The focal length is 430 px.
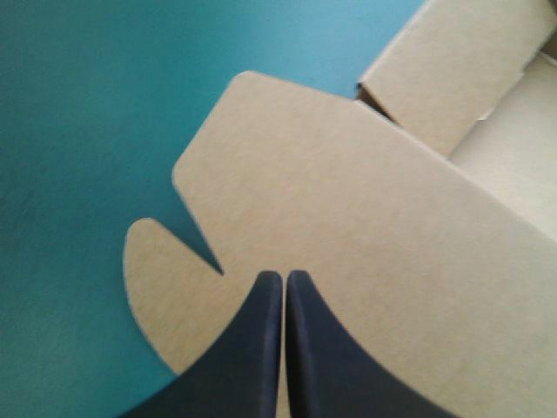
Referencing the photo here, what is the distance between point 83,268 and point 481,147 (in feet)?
1.30

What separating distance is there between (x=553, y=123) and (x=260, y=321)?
0.41 metres

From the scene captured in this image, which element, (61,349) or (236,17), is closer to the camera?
(61,349)

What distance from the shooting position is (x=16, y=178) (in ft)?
1.51

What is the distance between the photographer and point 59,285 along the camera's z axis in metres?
0.42

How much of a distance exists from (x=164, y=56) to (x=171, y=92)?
0.05 meters

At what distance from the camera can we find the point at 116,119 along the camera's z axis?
0.46m

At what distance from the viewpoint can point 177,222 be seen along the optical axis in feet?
1.38

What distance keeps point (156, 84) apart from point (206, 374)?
1.443ft

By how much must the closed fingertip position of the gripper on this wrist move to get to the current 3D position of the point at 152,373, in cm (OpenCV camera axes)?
(-11.1, 13.0, 26.0)

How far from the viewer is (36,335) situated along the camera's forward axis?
1.334ft

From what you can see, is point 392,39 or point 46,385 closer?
point 46,385

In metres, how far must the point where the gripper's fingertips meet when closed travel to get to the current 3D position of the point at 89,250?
0.36

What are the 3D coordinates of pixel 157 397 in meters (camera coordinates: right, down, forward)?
(-0.018, 0.031, 0.064)

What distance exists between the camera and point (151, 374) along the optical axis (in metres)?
0.38

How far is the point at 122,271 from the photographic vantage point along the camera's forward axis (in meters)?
0.41

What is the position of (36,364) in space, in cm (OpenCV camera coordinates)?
(-22.1, 16.2, 39.9)

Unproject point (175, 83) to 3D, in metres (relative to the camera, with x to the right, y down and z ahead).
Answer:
(-0.110, -0.114, 0.466)

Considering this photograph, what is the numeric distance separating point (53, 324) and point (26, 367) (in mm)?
44

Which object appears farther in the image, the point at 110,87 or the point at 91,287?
the point at 110,87

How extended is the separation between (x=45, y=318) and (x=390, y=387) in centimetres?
42.6

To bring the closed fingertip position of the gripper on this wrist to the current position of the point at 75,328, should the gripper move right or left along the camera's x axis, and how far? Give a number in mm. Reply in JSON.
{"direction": "left", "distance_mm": 189}

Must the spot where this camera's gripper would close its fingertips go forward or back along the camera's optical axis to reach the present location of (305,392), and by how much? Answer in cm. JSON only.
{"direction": "back", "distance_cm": 5.4}

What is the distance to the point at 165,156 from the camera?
17.43 inches

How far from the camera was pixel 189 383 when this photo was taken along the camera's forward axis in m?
0.07
